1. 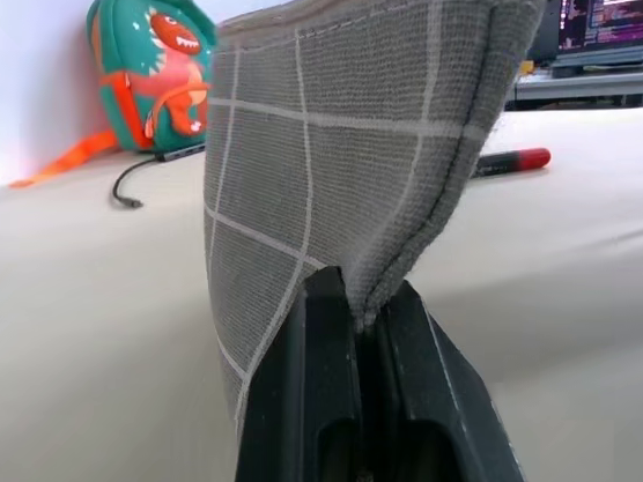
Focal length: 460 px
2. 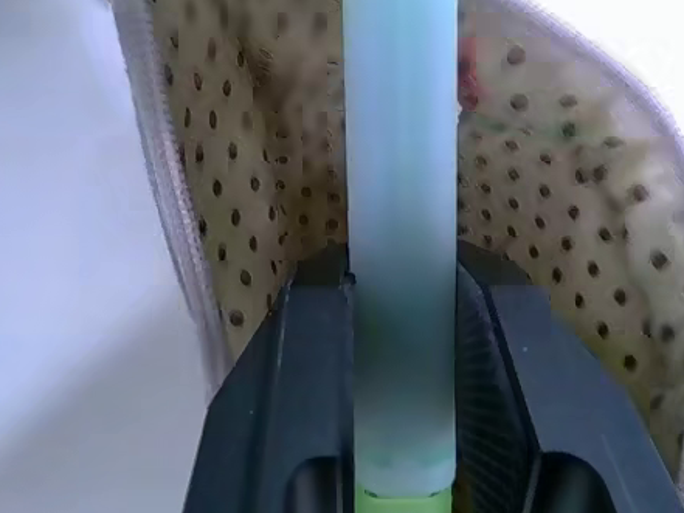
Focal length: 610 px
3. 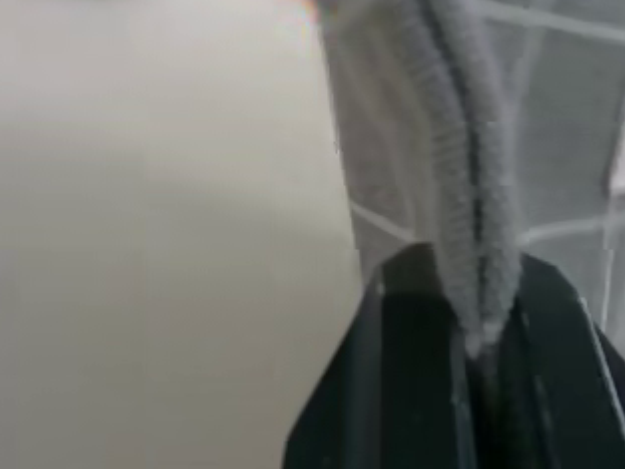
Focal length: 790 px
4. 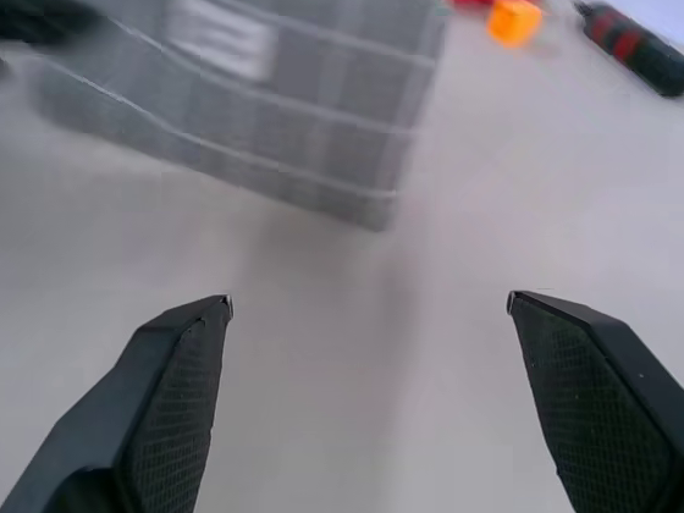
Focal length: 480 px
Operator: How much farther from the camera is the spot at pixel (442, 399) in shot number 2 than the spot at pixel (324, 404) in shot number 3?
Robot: 0.028 m
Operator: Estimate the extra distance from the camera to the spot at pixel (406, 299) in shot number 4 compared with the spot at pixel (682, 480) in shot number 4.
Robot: 0.192 m
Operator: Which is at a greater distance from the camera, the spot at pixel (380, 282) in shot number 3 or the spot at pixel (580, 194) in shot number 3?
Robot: The spot at pixel (580, 194) in shot number 3
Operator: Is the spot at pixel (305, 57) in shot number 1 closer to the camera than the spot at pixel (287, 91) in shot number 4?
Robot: Yes
